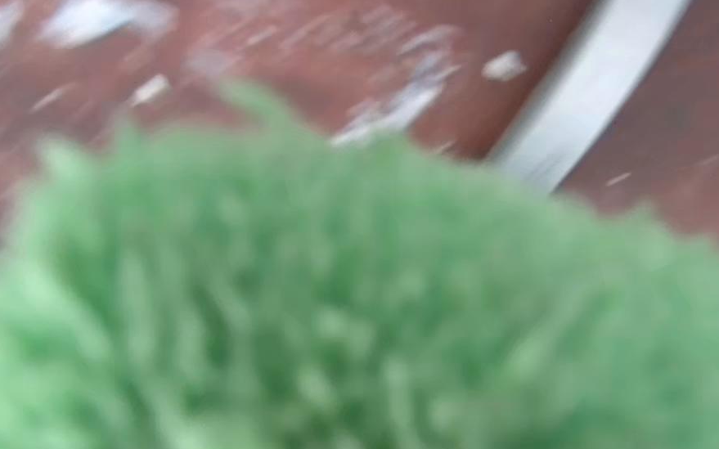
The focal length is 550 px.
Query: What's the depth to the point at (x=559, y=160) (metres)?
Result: approx. 0.12 metres
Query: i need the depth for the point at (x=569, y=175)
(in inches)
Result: approx. 5 inches
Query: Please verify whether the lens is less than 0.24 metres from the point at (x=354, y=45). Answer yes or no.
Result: yes
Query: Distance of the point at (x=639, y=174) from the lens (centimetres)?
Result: approx. 13 centimetres
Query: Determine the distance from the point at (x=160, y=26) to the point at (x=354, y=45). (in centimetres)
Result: approx. 4 centimetres
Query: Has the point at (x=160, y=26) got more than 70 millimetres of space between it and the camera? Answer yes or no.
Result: yes
